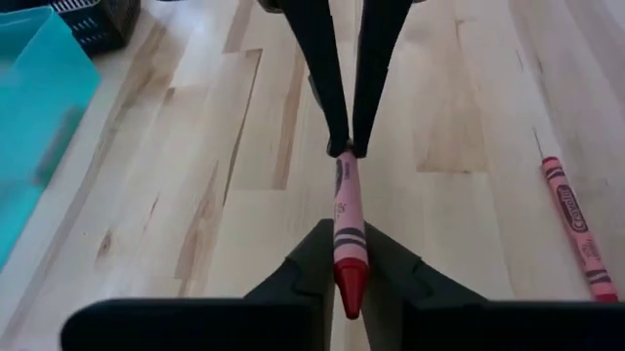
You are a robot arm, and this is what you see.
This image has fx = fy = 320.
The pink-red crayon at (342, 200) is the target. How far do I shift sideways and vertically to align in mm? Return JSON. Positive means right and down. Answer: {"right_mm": -1, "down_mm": -12}
